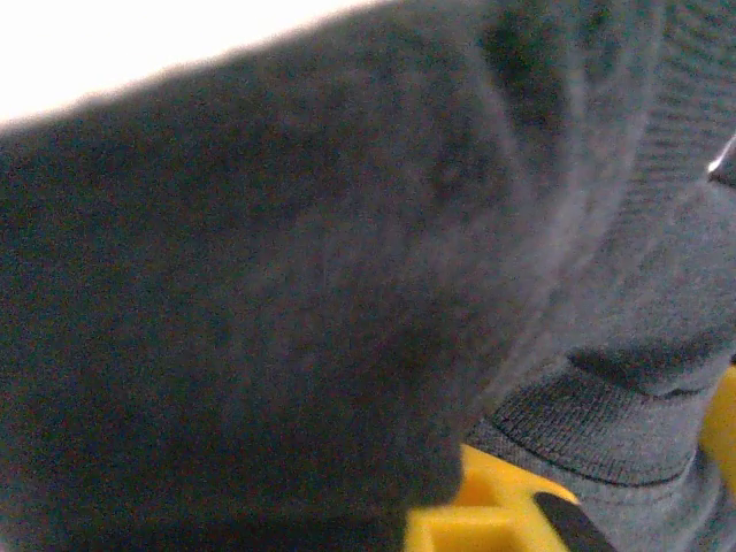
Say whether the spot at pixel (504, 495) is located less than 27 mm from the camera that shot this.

No

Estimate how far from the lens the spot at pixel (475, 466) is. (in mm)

71 mm

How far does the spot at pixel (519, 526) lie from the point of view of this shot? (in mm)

57 mm

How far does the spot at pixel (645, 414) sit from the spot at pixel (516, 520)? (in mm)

87 mm

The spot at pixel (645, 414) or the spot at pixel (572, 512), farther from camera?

The spot at pixel (645, 414)

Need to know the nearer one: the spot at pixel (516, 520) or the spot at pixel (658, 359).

The spot at pixel (516, 520)

